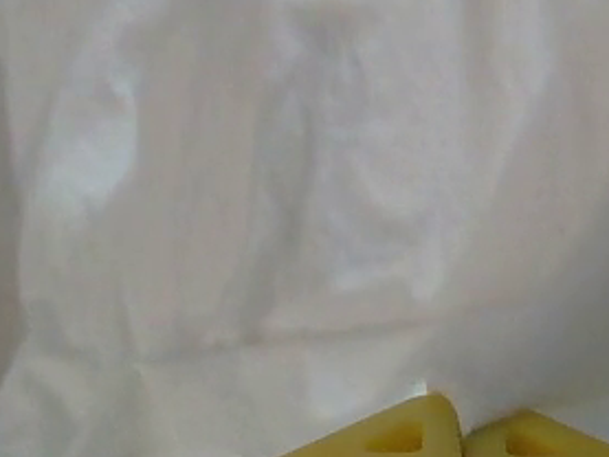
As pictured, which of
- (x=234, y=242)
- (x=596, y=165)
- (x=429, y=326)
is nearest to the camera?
(x=596, y=165)

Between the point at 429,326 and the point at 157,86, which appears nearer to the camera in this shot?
the point at 429,326

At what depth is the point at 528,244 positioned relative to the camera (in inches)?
10.44

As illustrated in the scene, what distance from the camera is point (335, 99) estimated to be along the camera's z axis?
1.103 ft

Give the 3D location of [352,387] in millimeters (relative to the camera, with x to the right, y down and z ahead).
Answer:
(18, 56, 317)

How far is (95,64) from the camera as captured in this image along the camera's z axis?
45.8cm

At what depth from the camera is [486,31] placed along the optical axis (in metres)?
0.29

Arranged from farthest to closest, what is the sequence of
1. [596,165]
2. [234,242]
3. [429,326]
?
[234,242], [429,326], [596,165]

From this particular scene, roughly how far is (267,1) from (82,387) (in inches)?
8.13

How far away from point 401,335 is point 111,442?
17.8cm

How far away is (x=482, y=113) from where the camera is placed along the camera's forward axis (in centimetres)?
28.7

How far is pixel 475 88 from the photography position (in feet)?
0.95

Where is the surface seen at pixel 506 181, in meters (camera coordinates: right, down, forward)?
(0.065, -0.015, 0.274)

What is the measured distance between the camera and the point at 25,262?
1.627ft

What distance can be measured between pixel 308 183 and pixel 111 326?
0.14 meters

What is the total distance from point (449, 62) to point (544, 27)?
40mm

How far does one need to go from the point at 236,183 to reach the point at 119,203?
0.08 metres

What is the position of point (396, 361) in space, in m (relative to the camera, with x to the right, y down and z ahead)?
(0.032, 0.045, 0.302)

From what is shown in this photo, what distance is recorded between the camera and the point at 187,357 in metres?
0.39

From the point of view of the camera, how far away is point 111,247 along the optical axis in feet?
1.44

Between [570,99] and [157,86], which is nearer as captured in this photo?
[570,99]

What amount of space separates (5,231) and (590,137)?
0.36m
